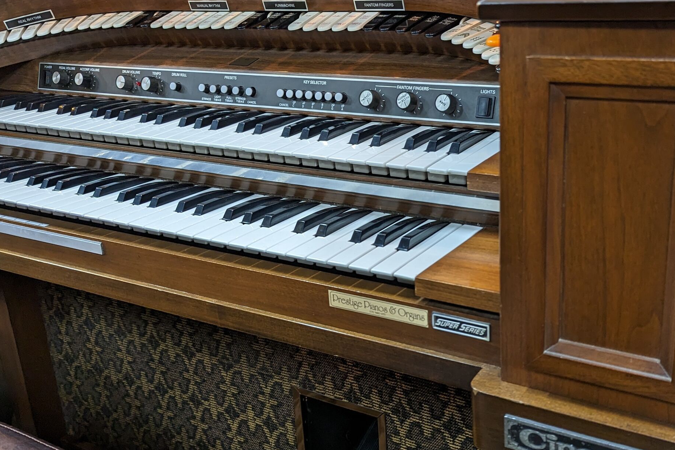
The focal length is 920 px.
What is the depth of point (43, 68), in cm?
166.8
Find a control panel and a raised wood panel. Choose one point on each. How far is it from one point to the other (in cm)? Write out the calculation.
Control panel: pixel (282, 90), depth: about 134.0 cm
Raised wood panel: pixel (624, 222), depth: about 78.4 cm
Gap in the image plane: about 42.7 cm
Depth gap = 134.0 - 78.4 = 55.6 cm
Straight-line distance = sqrt(gap in the image plane^2 + depth gap^2) = sqrt(42.7^2 + 55.6^2) = 70.1 cm
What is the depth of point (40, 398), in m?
1.881
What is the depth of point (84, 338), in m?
1.805
